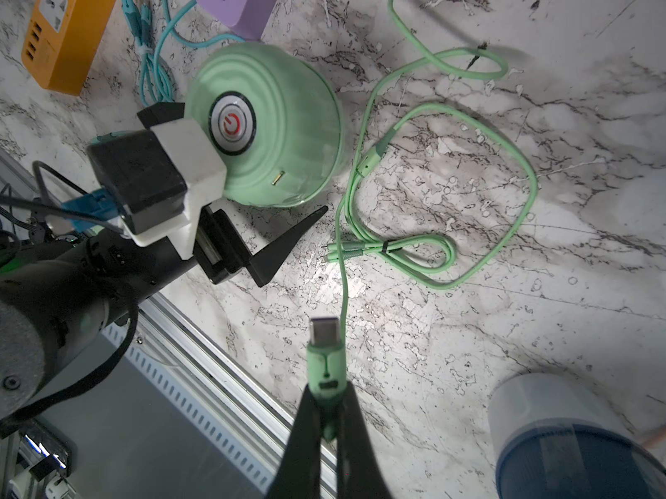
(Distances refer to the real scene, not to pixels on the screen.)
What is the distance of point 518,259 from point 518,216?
0.103ft

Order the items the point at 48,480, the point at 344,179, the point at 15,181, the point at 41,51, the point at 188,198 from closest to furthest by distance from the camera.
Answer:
1. the point at 188,198
2. the point at 344,179
3. the point at 41,51
4. the point at 15,181
5. the point at 48,480

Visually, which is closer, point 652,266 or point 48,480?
point 652,266

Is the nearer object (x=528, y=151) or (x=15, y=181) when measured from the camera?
(x=528, y=151)

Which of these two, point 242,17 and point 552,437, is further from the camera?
point 242,17

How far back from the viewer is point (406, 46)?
0.209m

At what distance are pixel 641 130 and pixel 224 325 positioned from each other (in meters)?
0.387

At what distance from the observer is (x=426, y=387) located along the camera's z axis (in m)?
0.265

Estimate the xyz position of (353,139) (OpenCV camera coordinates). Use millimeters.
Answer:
(17, -87, 236)

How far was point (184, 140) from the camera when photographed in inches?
5.01

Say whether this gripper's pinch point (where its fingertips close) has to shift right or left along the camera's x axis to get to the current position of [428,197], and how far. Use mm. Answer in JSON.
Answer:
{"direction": "right", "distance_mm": 78}

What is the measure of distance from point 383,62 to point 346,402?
225 mm

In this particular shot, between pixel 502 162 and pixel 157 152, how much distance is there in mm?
220

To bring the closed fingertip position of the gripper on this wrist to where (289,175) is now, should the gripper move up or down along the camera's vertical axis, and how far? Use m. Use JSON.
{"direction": "up", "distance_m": 0.086}

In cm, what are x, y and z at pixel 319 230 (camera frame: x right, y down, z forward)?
(-1.4, -1.7, 26.4)

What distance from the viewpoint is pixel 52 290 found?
0.143 meters

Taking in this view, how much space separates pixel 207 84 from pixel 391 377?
0.265 m

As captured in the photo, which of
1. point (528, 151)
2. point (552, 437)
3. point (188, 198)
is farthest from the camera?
point (528, 151)

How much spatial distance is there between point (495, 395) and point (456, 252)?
0.117 metres

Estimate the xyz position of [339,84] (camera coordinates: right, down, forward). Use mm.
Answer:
(5, -128, 230)

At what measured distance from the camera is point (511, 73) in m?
0.192

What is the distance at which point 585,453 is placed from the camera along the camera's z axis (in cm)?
16.0

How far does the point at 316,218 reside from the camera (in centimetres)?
23.8

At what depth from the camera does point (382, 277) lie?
0.254 metres

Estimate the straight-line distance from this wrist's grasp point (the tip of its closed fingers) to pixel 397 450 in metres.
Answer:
0.248

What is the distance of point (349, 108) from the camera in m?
0.232

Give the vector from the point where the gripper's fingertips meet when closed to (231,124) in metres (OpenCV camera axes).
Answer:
(-0.052, -0.109, 0.048)
